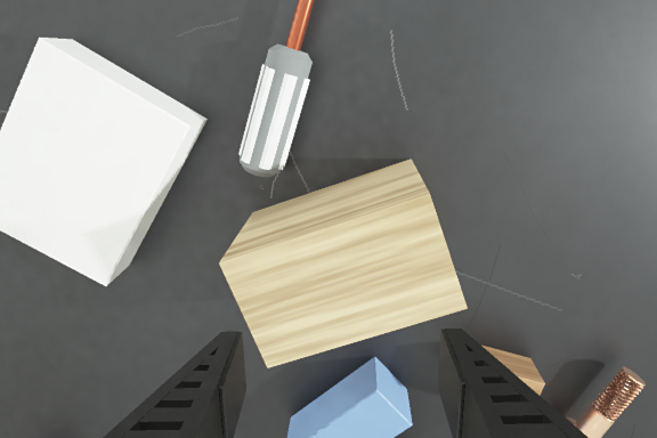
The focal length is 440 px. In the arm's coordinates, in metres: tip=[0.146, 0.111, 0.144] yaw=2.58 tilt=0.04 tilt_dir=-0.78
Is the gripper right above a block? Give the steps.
Block: pixel (342, 265)
Where the gripper would land: (346, 274)
Gap right in the picture ≈ -0.001 m
Gap up in the picture ≈ 0.004 m
Picture right, in the arm's axes = (cos(yaw), sin(yaw)) = (cos(2.58), sin(2.58)) = (-0.846, 0.533)
Picture up, in the arm's axes = (-sin(yaw), cos(yaw)) = (-0.533, -0.846)
Move = gap right × picture right + gap up × picture up = -0.001 × (-0.846, 0.533) + 0.004 × (-0.533, -0.846) = (-0.001, -0.004) m
New position = tip + move = (0.146, 0.111) + (-0.001, -0.004) = (0.145, 0.107) m
Distance to move = √((-0.001)² + (-0.004)²) = 0.004 m
Lined up (within 0.02 m)? 0.004 < 0.02, so yes
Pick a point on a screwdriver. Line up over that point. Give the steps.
Screwdriver: pixel (286, 69)
Where the gripper would land: (346, 274)
Gap right in the picture ≈ -0.025 m
Gap up in the picture ≈ 0.073 m
Picture right, in the arm's axes = (cos(yaw), sin(yaw)) = (cos(2.58), sin(2.58)) = (-0.846, 0.533)
Picture up, in the arm's axes = (-sin(yaw), cos(yaw)) = (-0.533, -0.846)
Move = gap right × picture right + gap up × picture up = -0.025 × (-0.846, 0.533) + 0.073 × (-0.533, -0.846) = (-0.018, -0.075) m
New position = tip + move = (0.146, 0.111) + (-0.018, -0.075) = (0.128, 0.036) m
Distance to move = √((-0.018)² + (-0.075)²) = 0.077 m
Lined up before the move (within 0.02 m)? 0.077 ≥ 0.02, so no
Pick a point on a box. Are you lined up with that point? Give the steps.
Box: pixel (83, 160)
Where the gripper would land: (346, 274)
Gap right in the picture ≈ -0.112 m
Gap up in the picture ≈ 0.036 m
Picture right, in the arm's axes = (cos(yaw), sin(yaw)) = (cos(2.58), sin(2.58)) = (-0.846, 0.533)
Picture up, in the arm's axes = (-sin(yaw), cos(yaw)) = (-0.533, -0.846)
Move = gap right × picture right + gap up × picture up = -0.112 × (-0.846, 0.533) + 0.036 × (-0.533, -0.846) = (0.076, -0.090) m
New position = tip + move = (0.146, 0.111) + (0.076, -0.090) = (0.222, 0.021) m
Distance to move = √(0.076² + (-0.090)²) = 0.118 m
Lined up (within 0.02 m)? 0.118 ≥ 0.02, so no
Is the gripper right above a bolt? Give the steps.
Bolt: pixel (609, 404)
Where the gripper would land: (346, 274)
Gap right in the picture ≈ 0.129 m
Gap up in the picture ≈ -0.090 m
Picture right, in the arm's axes = (cos(yaw), sin(yaw)) = (cos(2.58), sin(2.58)) = (-0.846, 0.533)
Picture up, in the arm's axes = (-sin(yaw), cos(yaw)) = (-0.533, -0.846)
Move = gap right × picture right + gap up × picture up = 0.129 × (-0.846, 0.533) + (-0.090) × (-0.533, -0.846) = (-0.061, 0.145) m
New position = tip + move = (0.146, 0.111) + (-0.061, 0.145) = (0.085, 0.256) m
Distance to move = √((-0.061)² + 0.145²) = 0.157 m
Lined up (within 0.02 m)? 0.157 ≥ 0.02, so no
